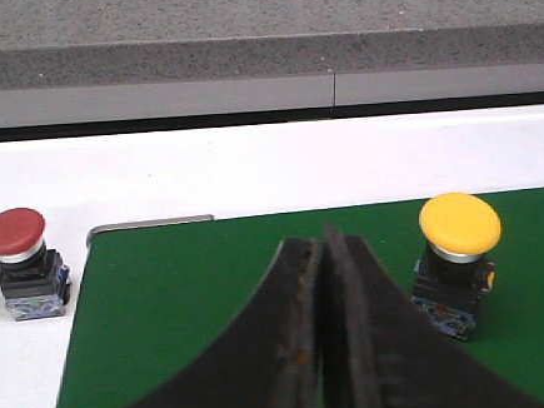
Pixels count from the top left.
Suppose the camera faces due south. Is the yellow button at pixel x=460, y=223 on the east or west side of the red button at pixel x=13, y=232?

west

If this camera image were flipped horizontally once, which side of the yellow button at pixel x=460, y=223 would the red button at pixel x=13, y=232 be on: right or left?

right

